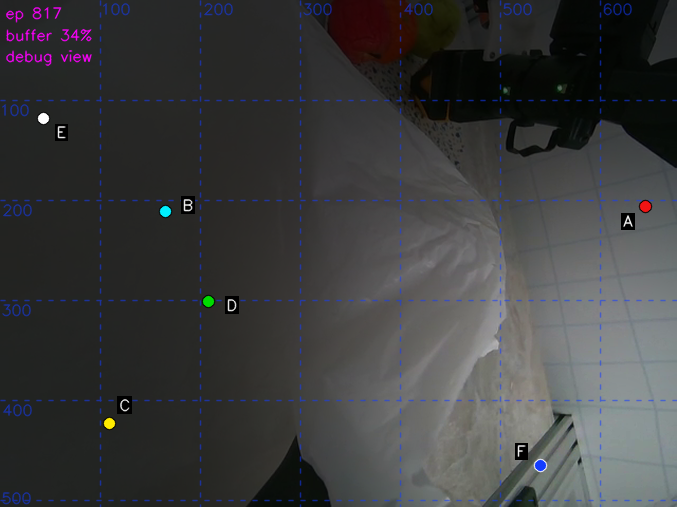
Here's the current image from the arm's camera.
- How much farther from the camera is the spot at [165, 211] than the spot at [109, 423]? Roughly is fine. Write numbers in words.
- Five centimetres.
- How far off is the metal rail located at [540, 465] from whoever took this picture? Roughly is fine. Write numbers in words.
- Fifty-seven centimetres.
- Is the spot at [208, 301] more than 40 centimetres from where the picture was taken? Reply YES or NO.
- NO.
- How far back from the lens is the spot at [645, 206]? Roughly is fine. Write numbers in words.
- Sixty centimetres.
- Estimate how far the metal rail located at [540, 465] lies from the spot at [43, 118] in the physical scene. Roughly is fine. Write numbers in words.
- Sixty-seven centimetres.
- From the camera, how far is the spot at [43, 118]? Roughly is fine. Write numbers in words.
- Twenty-two centimetres.
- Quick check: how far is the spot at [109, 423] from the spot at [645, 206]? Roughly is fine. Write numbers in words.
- Seventy-one centimetres.
